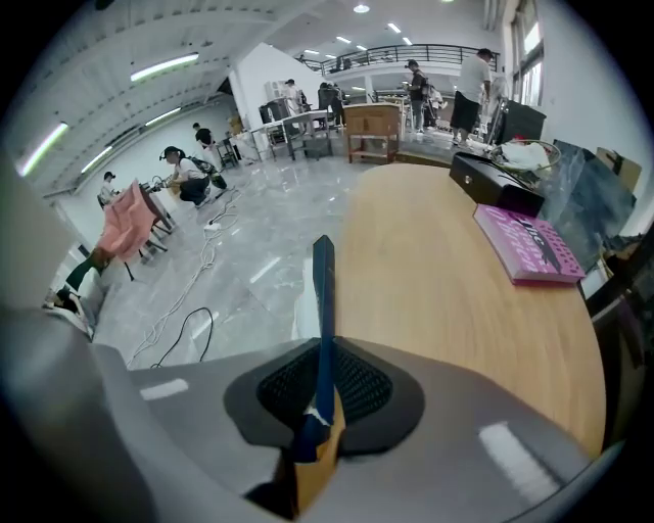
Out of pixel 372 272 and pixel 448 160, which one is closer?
pixel 372 272

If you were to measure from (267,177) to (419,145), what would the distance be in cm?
222.2

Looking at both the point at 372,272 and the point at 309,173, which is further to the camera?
the point at 309,173

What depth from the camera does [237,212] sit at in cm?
142.1

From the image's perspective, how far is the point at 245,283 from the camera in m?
0.80

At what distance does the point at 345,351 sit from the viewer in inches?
3.58

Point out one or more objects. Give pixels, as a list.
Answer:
- pink book [526,245]
- dark box [492,182]

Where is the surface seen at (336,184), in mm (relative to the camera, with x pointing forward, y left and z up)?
(1507, -100, 811)

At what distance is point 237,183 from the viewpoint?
2.24 m

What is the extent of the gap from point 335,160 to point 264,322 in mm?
2454

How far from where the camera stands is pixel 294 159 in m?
2.62

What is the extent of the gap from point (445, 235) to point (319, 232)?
2.748 feet

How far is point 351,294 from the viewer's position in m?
0.17

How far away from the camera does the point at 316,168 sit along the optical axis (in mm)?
2022

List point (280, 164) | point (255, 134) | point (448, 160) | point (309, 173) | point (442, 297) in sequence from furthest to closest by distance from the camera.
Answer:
1. point (255, 134)
2. point (280, 164)
3. point (309, 173)
4. point (448, 160)
5. point (442, 297)

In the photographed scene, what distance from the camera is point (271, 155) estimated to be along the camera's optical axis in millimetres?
3229

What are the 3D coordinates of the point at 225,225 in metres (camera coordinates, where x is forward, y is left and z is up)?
(1.297, 0.972, 0.351)

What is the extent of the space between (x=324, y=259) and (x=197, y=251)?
146.9cm
